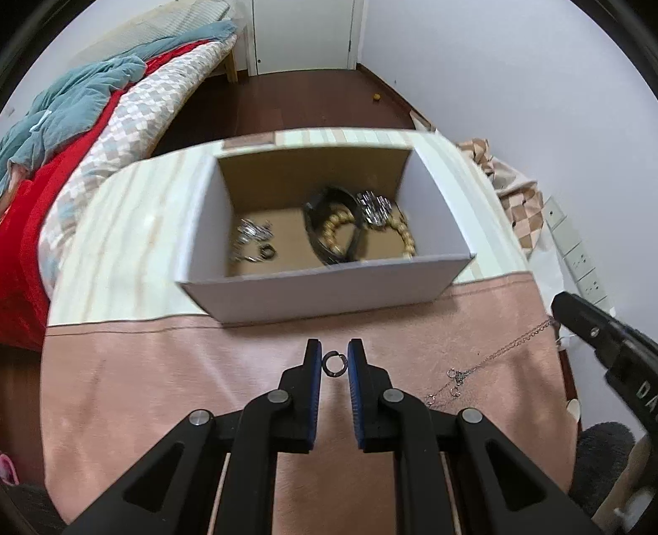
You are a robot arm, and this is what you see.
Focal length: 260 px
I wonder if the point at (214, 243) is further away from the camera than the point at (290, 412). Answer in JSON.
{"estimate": true}
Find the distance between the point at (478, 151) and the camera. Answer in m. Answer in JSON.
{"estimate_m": 0.585}
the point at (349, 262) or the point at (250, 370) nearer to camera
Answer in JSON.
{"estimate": "point at (250, 370)"}
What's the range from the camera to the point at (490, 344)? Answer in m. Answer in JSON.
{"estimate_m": 0.183}
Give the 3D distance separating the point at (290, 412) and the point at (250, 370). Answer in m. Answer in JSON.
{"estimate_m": 0.108}
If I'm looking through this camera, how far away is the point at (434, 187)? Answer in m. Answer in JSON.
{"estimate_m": 0.177}
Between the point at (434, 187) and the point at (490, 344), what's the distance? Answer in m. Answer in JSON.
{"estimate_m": 0.140}
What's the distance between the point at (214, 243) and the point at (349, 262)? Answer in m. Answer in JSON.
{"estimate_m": 0.106}
